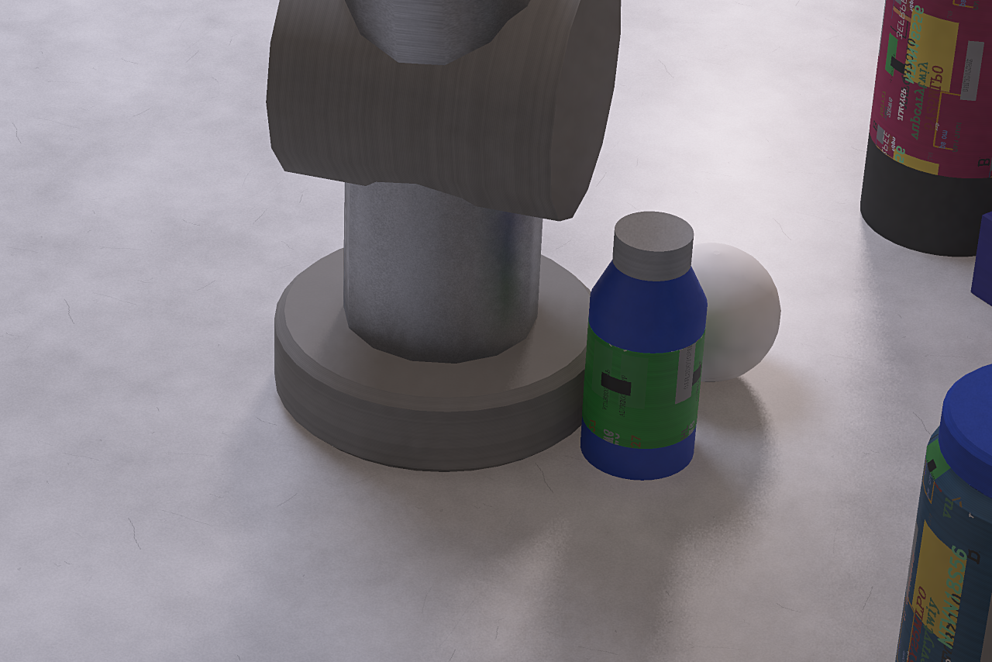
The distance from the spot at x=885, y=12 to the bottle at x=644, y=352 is 25 centimeters.
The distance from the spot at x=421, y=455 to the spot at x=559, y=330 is 8 centimeters.
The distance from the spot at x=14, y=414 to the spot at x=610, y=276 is 25 centimeters.
